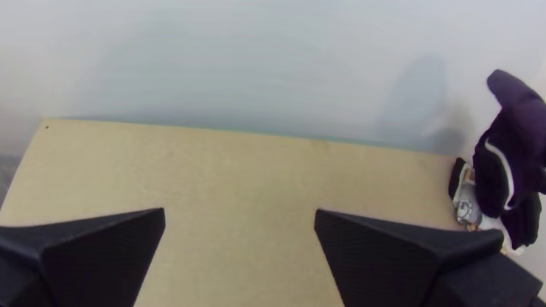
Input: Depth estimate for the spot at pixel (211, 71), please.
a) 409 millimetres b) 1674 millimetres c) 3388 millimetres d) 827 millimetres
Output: a
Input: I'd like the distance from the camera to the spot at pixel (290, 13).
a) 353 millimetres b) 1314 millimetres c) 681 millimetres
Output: a
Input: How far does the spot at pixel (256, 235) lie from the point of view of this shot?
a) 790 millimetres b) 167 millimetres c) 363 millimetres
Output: c
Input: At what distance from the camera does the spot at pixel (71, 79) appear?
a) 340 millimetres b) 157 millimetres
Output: a
